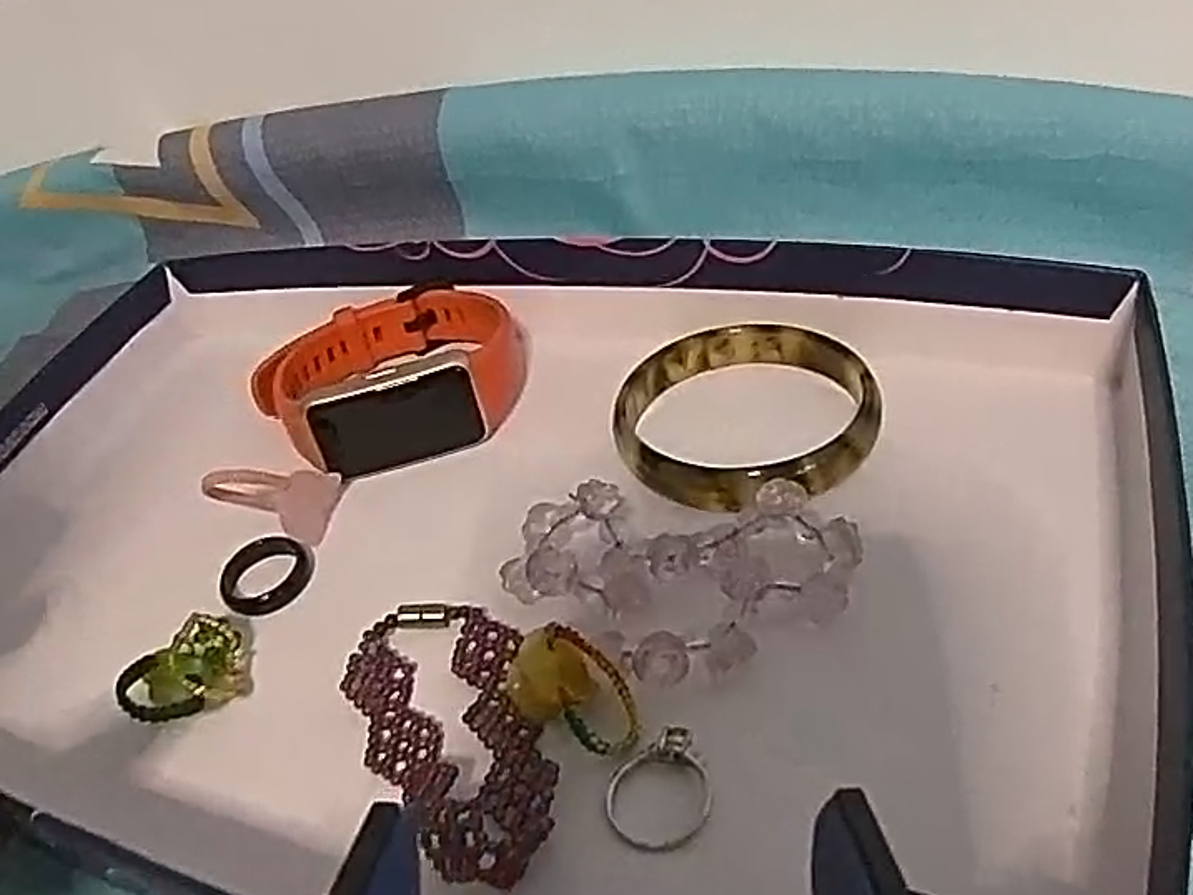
Q1. Treating the picture as a map oriented with north at the top, which is further south: the orange watch or the jewelry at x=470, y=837?
A: the orange watch
B: the jewelry
A1. B: the jewelry

Q2. If you spun the picture half a turn, which of the jewelry or the orange watch would sit lower in the frame?
A: the orange watch
B: the jewelry
A2. A: the orange watch

